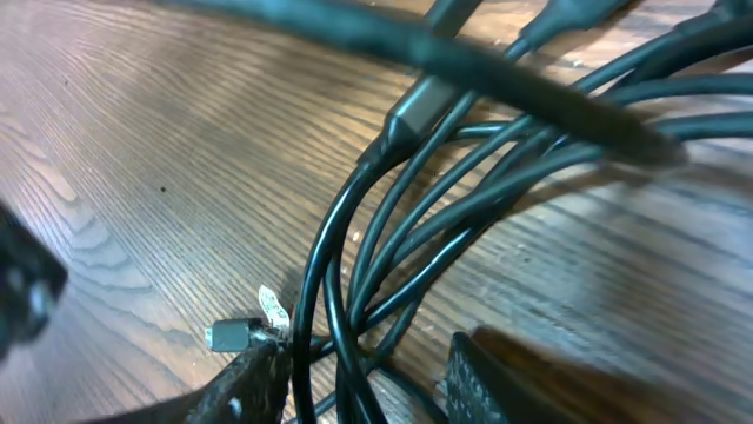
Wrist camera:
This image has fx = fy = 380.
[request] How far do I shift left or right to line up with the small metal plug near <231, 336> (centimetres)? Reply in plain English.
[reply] Best guess: 5.6 cm to the left.
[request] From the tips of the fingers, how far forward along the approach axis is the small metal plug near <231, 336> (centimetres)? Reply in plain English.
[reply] 4.3 cm along the approach axis.
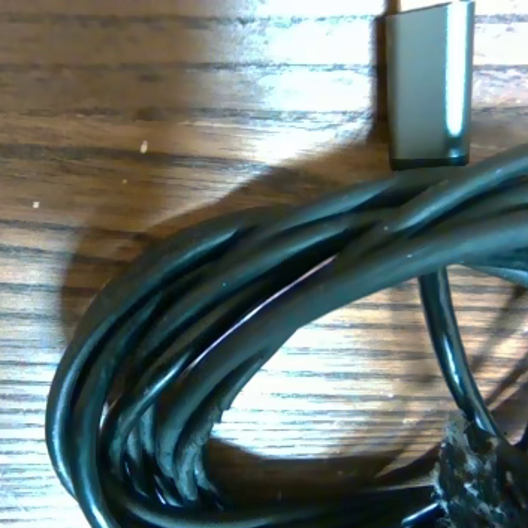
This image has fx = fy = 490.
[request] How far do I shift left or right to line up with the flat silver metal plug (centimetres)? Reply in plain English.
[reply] Best guess: 3.3 cm to the right.
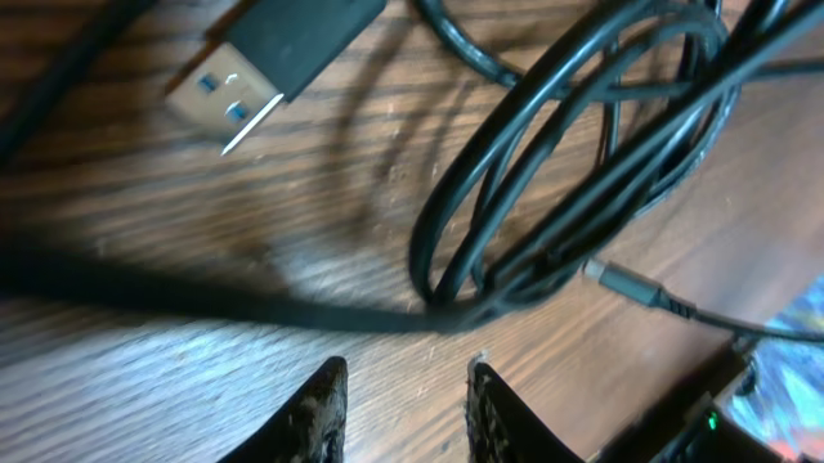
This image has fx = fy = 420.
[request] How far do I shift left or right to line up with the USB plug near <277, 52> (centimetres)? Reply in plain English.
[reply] Best guess: 2.3 cm to the left.
